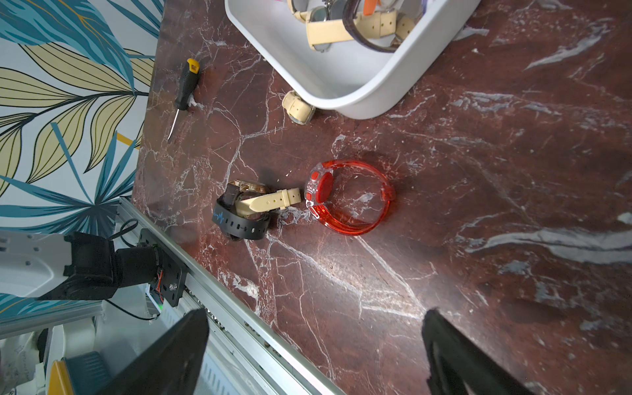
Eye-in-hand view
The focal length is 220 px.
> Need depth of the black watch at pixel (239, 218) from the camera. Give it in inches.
8.9 in
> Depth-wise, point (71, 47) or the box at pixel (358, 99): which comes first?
the box at pixel (358, 99)
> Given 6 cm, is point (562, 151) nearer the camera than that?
no
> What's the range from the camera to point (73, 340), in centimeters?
58.6 cm
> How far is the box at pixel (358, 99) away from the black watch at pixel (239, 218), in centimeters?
15.3 cm
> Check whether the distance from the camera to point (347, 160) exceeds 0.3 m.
no
